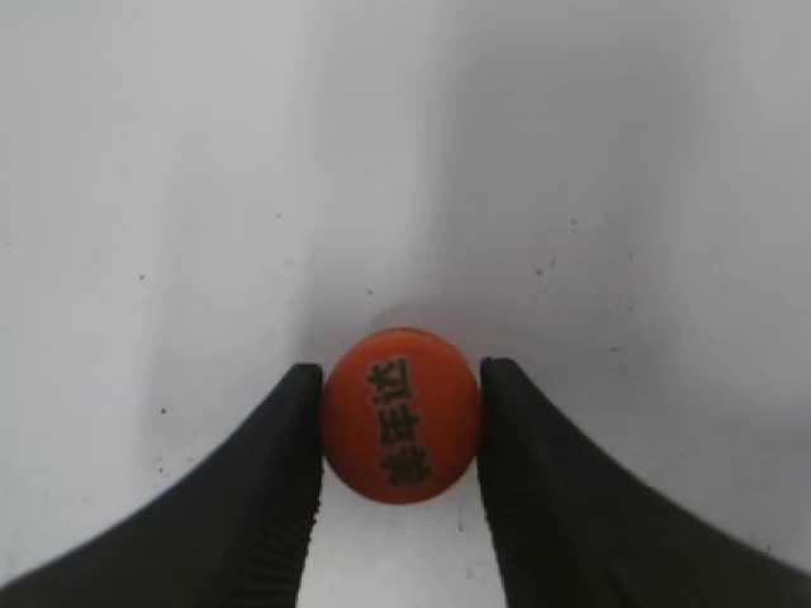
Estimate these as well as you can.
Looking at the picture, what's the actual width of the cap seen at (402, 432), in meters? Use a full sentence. Width-wise, the cap seen at (402, 432) comes in at 0.027 m.
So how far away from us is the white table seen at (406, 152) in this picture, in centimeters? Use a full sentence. The white table seen at (406, 152) appears at a camera distance of 12.4 cm.
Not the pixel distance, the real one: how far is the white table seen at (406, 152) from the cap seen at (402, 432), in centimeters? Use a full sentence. As the crow flies, the white table seen at (406, 152) to the cap seen at (402, 432) is 5.5 cm.
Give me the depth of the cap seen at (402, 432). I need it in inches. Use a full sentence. In camera coordinates, the cap seen at (402, 432) has a depth of 4.0 in.
